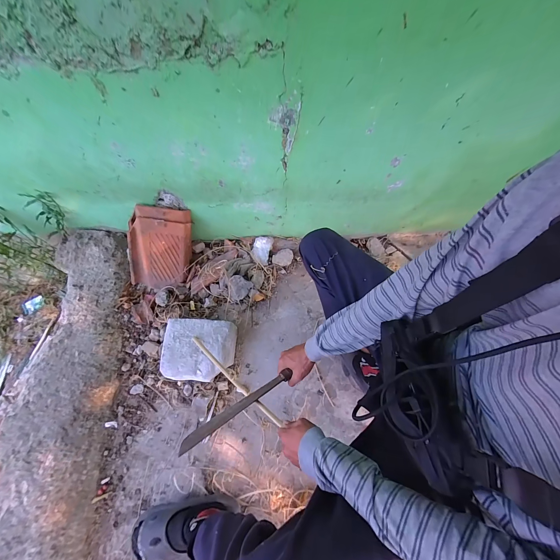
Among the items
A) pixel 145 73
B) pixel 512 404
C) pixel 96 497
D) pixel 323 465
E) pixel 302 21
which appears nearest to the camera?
pixel 512 404

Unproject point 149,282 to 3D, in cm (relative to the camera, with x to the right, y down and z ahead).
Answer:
(-52.2, 1.0, 100.7)

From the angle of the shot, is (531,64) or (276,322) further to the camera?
(276,322)

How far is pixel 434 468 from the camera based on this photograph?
0.332 m

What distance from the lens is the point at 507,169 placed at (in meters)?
0.740

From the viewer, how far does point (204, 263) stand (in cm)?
104.4

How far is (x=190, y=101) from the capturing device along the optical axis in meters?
0.577

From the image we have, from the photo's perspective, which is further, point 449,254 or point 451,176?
point 451,176

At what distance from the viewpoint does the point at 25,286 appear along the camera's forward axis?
1475 mm

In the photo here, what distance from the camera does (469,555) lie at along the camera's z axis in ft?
0.967

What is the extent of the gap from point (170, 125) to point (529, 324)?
0.775m

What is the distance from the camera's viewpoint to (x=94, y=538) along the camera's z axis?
0.731 m

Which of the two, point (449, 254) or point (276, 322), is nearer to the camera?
point (449, 254)

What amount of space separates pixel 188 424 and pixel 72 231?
0.860 m

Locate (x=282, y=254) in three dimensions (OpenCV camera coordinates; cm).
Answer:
(0.9, -10.3, 101.5)

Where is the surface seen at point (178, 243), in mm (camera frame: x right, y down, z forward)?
(-375, -138, 933)

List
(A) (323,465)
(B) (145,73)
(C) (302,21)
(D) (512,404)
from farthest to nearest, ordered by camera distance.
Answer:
(B) (145,73), (C) (302,21), (A) (323,465), (D) (512,404)

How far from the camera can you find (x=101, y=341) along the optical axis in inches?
35.51

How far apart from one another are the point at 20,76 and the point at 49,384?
33.85 inches

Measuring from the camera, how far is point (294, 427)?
19.84 inches

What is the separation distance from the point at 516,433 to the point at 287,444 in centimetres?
35.2

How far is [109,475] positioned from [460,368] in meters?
1.016

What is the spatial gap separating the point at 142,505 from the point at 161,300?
2.090ft
